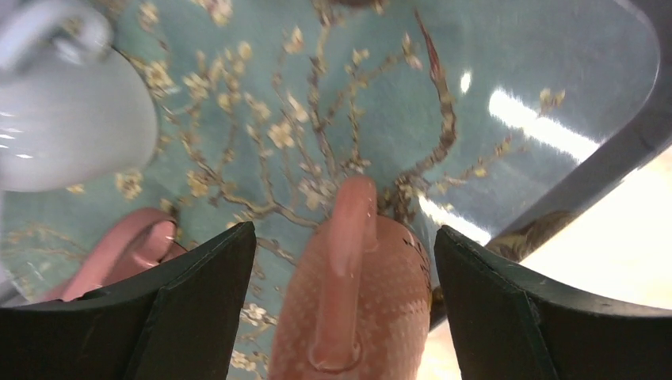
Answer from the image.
If this photo were turned upside down, which would then appear higher in it: the white mug located at (x=78, y=114) or the handle located at (x=36, y=20)?
A. the white mug
B. the handle
A
Sweeping a ruler's edge top-to-bottom across the picture, which object does it meet first, the white mug located at (x=78, y=114) or the handle located at (x=36, y=20)?
A. the handle
B. the white mug
A
